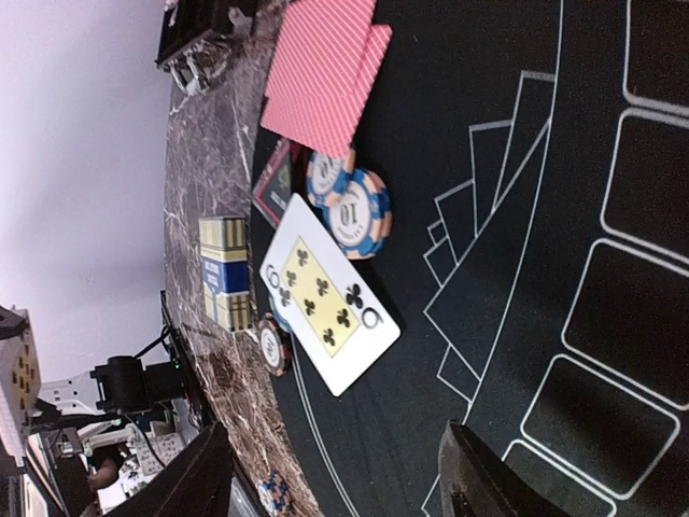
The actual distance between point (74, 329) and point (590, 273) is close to 79.4 cm.
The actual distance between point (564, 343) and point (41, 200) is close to 69.9 cm.
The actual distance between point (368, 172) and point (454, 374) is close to 8.7 cm.
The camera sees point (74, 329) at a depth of 60.1 cm.
